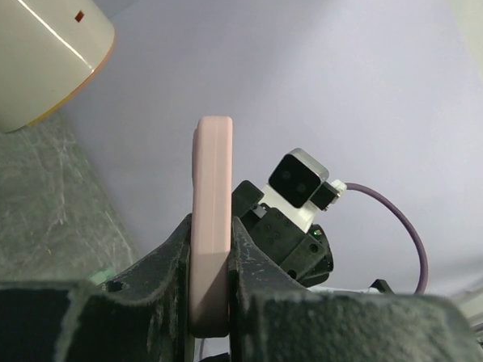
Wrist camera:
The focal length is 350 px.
A grasp on the pink case requires a jaw opening of about 1.2 cm.
The pink case has a depth from the camera of 11.5 cm.
Lengthwise, the pink case comes in at around 6.9 cm.
